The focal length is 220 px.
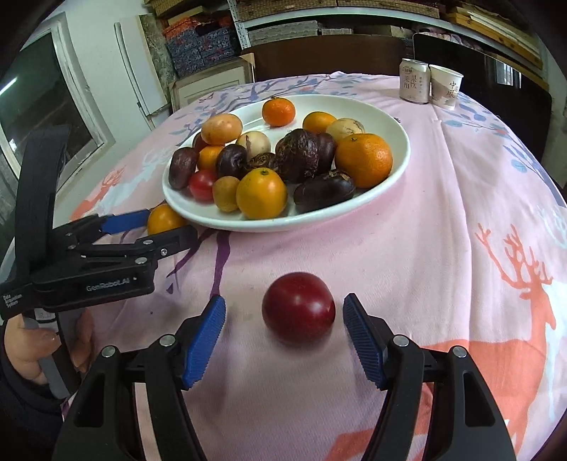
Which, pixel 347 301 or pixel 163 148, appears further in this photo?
pixel 163 148

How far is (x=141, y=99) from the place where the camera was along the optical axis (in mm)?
972

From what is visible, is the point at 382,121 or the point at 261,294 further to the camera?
the point at 382,121

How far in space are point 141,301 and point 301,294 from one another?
138 mm

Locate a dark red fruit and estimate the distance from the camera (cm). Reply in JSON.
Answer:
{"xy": [298, 312], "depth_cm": 10.0}

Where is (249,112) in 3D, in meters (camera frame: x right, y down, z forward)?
(-0.052, -0.189, 0.276)

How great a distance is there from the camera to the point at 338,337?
111mm

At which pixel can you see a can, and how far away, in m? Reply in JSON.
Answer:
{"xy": [415, 81], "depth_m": 0.269}

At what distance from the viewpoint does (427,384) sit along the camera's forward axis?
79 mm

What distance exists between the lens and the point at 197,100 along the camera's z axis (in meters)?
0.59

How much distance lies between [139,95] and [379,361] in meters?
1.65

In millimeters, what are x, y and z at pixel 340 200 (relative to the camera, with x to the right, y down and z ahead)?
(34, -25, 131)

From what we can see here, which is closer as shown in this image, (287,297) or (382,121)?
(287,297)

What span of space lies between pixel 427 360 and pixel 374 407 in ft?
0.14

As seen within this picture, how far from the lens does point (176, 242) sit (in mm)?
142

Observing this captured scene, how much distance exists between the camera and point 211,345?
9.1 centimetres

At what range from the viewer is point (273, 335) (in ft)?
0.39

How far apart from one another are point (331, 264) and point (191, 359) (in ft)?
0.34

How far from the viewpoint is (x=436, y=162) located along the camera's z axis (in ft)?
0.61
